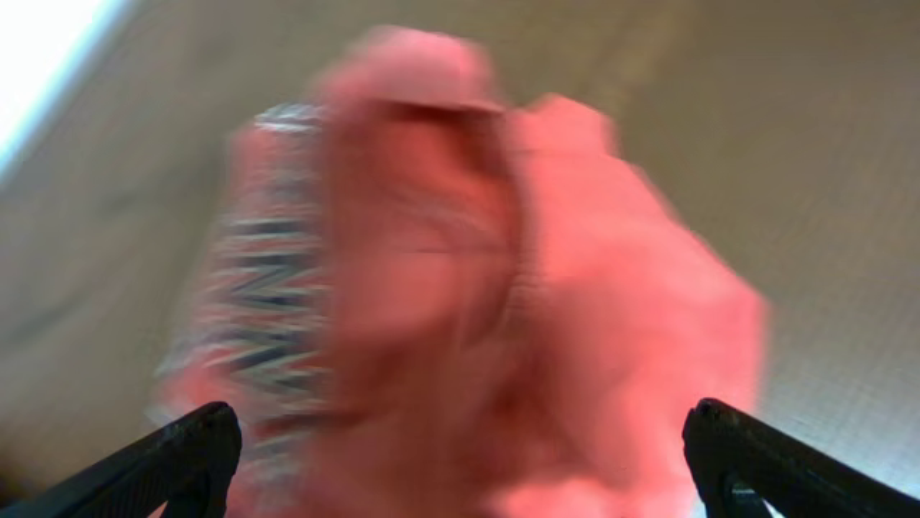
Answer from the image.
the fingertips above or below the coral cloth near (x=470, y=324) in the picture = Below
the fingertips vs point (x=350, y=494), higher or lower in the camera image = Higher
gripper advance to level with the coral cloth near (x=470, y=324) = 89 mm
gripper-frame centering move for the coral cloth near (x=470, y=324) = Right 4 mm, down 35 mm
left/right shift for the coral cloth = Right 4 mm
